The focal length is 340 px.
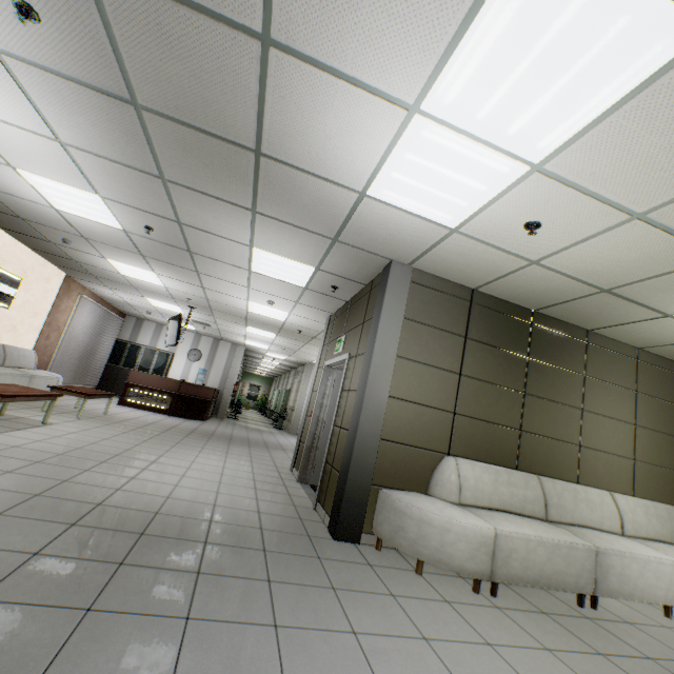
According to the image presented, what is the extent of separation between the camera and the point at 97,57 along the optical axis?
7.86 feet

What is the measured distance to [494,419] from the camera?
4340 millimetres

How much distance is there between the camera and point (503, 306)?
4668 mm

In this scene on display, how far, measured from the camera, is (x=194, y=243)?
17.2 ft

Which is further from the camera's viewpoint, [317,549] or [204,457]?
[204,457]

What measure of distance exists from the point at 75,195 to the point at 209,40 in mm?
3693

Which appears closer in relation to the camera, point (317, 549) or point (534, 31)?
point (534, 31)

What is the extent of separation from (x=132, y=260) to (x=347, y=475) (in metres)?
6.06

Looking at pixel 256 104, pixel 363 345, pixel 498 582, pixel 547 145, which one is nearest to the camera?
pixel 547 145

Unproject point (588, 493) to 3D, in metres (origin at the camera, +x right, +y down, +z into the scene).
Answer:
(3.26, 2.03, 4.37)

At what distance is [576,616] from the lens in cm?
308

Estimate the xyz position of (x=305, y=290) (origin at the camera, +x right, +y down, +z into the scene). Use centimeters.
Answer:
(-57, -86, 615)

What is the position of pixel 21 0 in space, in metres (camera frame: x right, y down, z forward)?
(-1.98, -2.11, 2.11)

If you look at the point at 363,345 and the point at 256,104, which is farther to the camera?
the point at 363,345

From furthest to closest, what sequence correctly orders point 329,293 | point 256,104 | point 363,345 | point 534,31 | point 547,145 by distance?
point 329,293
point 363,345
point 256,104
point 547,145
point 534,31

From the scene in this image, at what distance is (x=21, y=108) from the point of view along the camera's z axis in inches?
123

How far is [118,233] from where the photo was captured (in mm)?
5531

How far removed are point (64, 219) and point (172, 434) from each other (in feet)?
15.6

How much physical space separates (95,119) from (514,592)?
593 cm

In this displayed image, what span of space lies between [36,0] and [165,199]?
6.80 ft

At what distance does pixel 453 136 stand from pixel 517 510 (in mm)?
3975

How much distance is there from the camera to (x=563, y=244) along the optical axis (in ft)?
10.6

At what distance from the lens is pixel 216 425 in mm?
11445
